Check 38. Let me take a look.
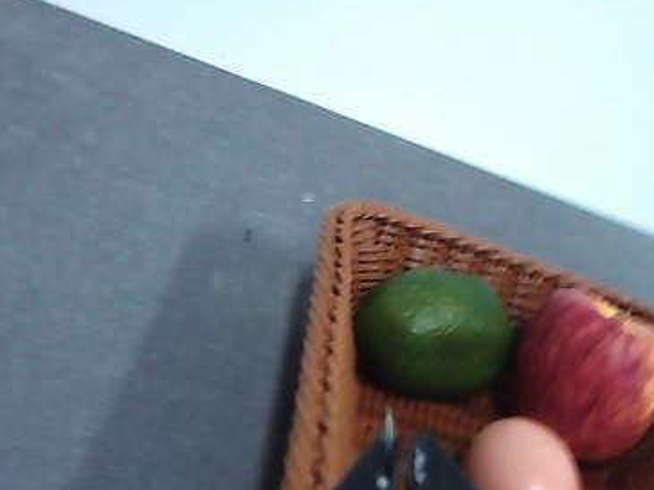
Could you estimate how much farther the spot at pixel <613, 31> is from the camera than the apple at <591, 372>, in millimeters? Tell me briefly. 344 mm more distance.
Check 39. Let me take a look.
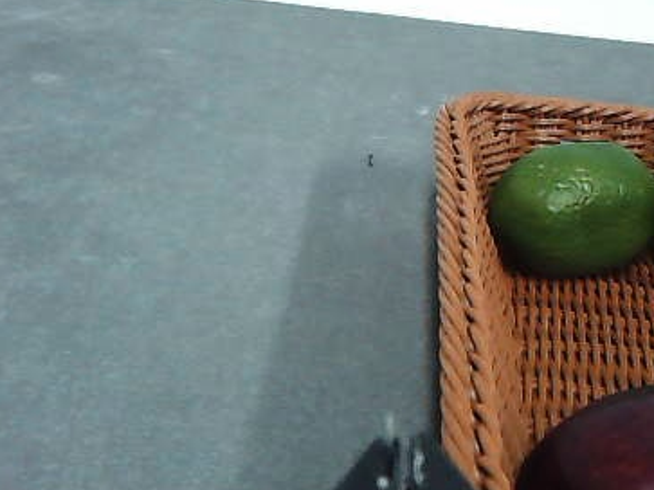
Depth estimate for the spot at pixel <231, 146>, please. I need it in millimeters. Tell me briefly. Roughly 476 mm from the viewpoint.
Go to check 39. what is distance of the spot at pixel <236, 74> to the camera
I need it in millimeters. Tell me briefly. It's 573 mm away.
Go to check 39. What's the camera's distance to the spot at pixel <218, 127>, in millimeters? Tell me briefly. 500 mm, roughly.
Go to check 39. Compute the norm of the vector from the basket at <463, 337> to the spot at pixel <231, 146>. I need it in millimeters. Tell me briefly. It's about 274 mm.
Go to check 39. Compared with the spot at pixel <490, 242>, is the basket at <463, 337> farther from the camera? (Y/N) N.
